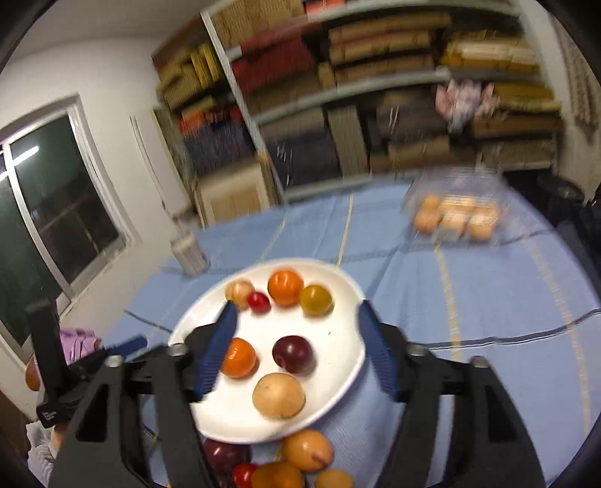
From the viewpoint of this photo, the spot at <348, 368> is 17.7 centimeters away.
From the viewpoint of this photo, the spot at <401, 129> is 99.5 centimeters away.
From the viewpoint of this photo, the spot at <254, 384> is 21.0 centimeters away.
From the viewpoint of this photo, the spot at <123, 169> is 109.8 centimeters away.
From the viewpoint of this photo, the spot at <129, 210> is 115.8 centimeters away.
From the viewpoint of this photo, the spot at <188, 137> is 145.5 centimeters away.
